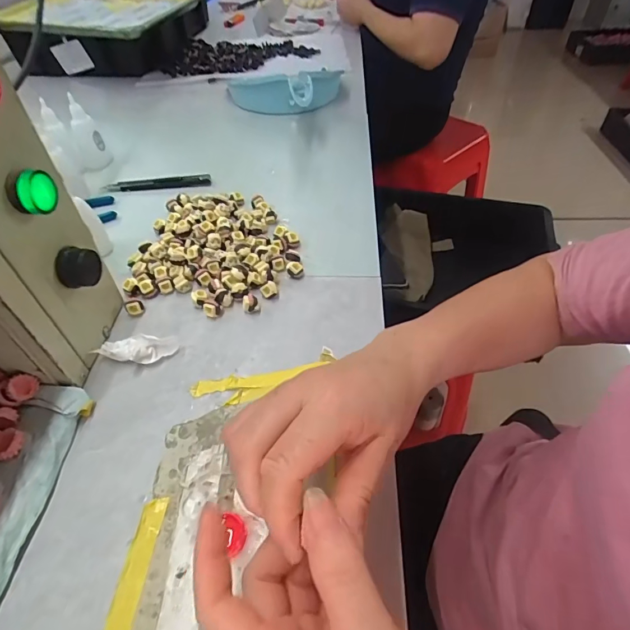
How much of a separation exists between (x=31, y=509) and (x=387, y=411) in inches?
9.43

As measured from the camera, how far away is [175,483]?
282mm

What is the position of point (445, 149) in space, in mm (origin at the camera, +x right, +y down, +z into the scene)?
(350, -443, 1101)

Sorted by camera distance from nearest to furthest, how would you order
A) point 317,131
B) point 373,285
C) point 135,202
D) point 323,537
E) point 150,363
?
point 323,537, point 150,363, point 373,285, point 135,202, point 317,131

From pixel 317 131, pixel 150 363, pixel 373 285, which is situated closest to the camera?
pixel 150 363

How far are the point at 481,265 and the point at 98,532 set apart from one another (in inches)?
34.36

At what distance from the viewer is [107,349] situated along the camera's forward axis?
13.74 inches

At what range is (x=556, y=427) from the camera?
0.446m

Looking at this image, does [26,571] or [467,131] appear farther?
[467,131]

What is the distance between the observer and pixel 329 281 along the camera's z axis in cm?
41.3

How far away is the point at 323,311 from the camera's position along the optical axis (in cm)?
38.7

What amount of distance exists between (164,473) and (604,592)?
0.884ft

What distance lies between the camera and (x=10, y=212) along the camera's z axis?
26.1 centimetres

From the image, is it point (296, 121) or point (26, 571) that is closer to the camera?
point (26, 571)

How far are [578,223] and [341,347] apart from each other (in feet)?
6.234

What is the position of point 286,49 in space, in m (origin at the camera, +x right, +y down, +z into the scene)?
(-0.060, -0.549, 0.851)

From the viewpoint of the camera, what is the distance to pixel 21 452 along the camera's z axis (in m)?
0.289

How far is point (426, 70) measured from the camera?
3.090 ft

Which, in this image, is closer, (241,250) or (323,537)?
(323,537)

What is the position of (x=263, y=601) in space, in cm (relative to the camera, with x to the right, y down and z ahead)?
(-2.4, 13.6, 19.5)

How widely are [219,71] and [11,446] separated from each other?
30.95 inches

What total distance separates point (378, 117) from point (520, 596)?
3.454 ft

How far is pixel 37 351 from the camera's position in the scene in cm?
29.3
